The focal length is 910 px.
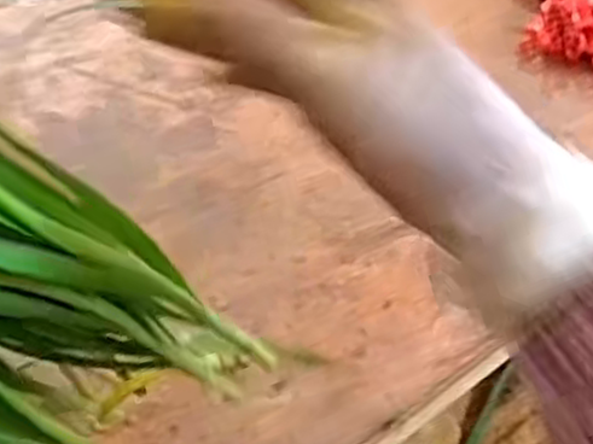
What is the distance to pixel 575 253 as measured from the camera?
0.768 feet

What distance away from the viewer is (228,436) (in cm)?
41.4

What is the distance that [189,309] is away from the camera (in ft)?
1.071

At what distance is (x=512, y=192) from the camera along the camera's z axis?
0.762ft

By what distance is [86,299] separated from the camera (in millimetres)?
299

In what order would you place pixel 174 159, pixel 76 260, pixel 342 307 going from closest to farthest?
1. pixel 76 260
2. pixel 342 307
3. pixel 174 159

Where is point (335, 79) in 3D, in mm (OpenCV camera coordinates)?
(10, -37, 233)

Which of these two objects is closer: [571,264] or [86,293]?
[571,264]

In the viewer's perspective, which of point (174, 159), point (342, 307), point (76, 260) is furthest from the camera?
point (174, 159)

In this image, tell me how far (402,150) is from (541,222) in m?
0.041

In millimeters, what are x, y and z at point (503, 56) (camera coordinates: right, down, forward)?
(150, -120, 644)

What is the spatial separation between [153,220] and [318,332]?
4.86 inches

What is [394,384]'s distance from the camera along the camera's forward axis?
438 millimetres

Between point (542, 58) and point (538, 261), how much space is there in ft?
1.439

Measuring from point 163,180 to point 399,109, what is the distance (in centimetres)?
33.1

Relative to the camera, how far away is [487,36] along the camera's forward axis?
668mm

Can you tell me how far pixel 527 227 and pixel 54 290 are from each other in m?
0.145

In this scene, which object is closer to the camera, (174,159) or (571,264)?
(571,264)

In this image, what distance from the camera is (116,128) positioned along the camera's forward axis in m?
0.571

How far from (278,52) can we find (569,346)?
11.0cm

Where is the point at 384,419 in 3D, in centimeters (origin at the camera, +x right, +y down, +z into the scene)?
(4.1, 9.1, 42.3)

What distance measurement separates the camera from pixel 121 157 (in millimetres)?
555

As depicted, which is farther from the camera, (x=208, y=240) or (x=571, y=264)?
(x=208, y=240)
